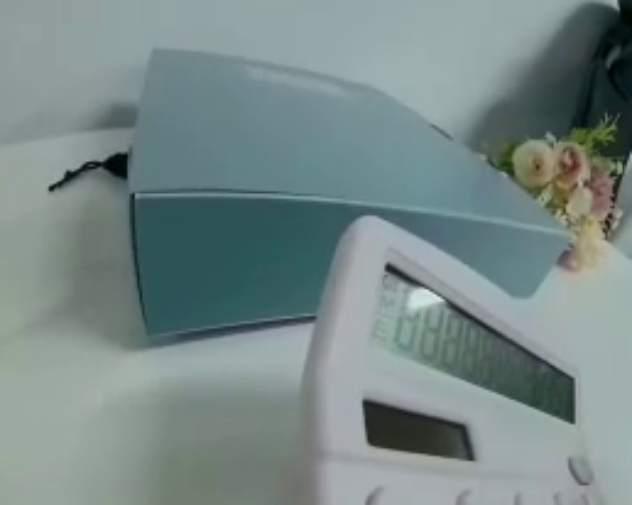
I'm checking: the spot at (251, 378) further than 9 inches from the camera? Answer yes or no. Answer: no
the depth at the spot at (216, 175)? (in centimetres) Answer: 14.8 centimetres
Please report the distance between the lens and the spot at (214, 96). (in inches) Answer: 9.8 inches
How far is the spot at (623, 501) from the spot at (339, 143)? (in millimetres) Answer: 242 millimetres
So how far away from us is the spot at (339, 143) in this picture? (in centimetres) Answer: 22.0 centimetres
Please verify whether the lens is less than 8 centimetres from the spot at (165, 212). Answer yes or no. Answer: no
